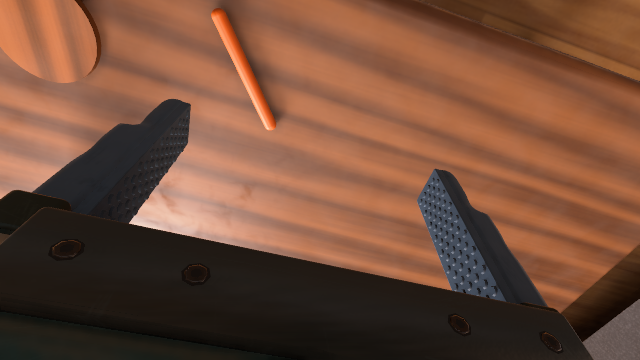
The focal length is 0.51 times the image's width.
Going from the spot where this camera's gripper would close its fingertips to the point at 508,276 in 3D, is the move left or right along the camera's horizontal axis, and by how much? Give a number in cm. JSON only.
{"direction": "right", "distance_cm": 6.0}

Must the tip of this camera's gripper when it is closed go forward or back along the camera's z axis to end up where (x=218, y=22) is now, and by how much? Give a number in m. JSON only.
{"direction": "forward", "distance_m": 0.158}

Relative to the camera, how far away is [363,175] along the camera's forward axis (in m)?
0.417

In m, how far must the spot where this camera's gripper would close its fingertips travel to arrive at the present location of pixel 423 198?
0.056

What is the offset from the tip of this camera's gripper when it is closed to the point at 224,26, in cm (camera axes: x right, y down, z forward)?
(-8.7, -13.3, 16.0)

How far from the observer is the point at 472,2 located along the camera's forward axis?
735 millimetres

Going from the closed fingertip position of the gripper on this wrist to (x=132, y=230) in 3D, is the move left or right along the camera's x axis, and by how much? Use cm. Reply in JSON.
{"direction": "left", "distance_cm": 3.2}

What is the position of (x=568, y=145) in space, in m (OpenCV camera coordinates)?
(0.293, -0.041, 0.392)

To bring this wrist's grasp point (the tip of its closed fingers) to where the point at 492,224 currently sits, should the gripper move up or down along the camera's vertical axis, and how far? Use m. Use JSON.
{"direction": "down", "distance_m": 0.028}

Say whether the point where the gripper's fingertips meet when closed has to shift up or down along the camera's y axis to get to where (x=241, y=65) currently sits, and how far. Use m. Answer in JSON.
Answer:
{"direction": "up", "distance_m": 0.103}

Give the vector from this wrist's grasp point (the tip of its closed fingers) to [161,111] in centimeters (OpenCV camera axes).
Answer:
(-5.7, -1.5, -2.7)

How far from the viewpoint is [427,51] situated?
33.5cm

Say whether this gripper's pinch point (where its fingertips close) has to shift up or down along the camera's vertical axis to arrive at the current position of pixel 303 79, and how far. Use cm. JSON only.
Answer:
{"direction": "up", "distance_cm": 9.5}

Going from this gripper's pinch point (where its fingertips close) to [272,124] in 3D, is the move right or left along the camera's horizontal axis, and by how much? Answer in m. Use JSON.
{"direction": "left", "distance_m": 0.050}

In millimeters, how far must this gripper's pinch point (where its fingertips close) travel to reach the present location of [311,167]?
259

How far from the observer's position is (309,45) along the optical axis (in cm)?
33.3

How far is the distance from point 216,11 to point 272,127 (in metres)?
0.123

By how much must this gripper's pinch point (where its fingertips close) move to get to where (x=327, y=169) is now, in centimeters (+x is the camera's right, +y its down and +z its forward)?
(1.2, -0.2, 26.0)
